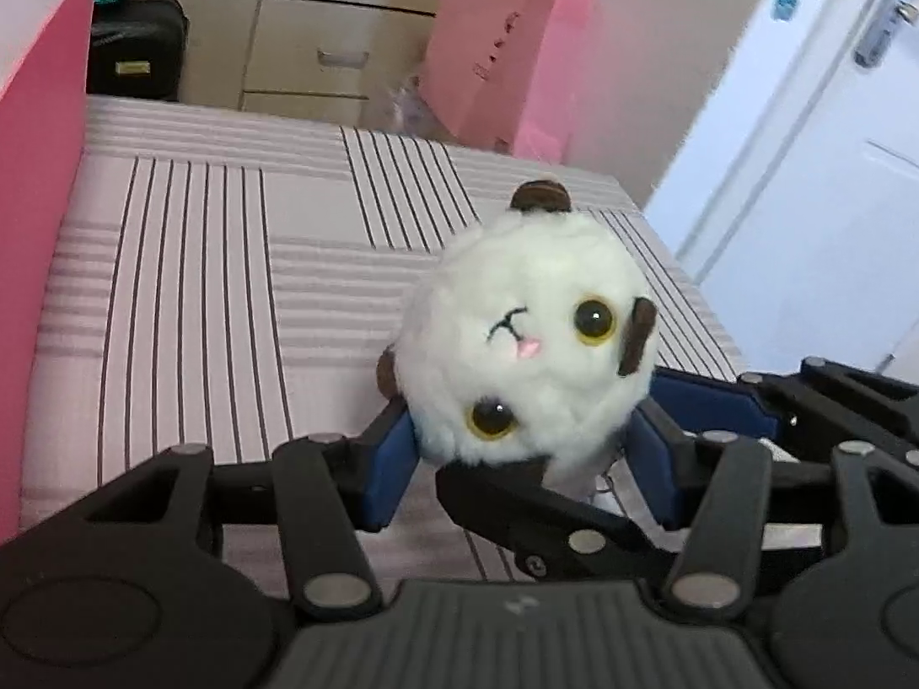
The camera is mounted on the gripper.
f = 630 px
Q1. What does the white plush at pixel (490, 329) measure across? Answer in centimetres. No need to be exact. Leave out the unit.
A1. 6

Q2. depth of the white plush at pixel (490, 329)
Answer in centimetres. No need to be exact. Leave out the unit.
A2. 14

